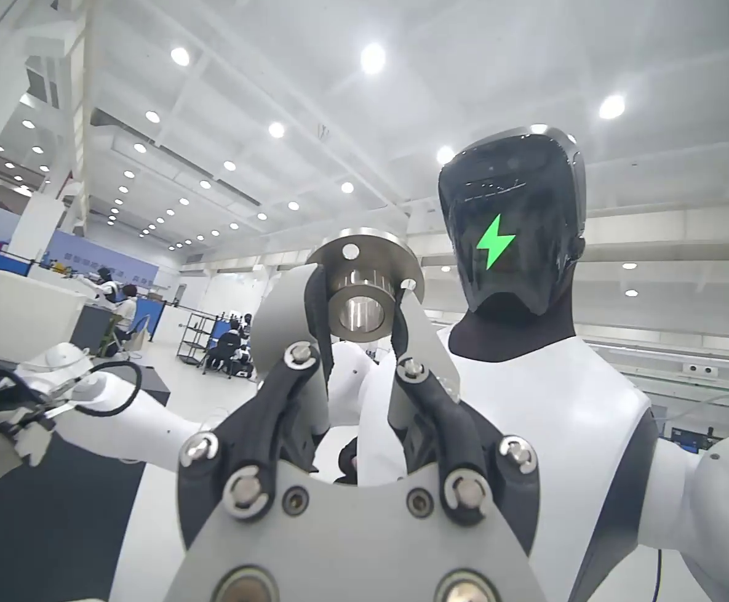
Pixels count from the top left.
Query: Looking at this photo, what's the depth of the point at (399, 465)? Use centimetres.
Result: 28.9 centimetres
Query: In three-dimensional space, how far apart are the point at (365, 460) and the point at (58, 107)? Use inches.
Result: 320.0 inches
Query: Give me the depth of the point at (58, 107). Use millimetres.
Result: 4757 millimetres
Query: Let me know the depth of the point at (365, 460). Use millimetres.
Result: 338 millimetres
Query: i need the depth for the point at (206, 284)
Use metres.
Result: 7.228 metres
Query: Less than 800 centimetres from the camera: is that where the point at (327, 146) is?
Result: Yes
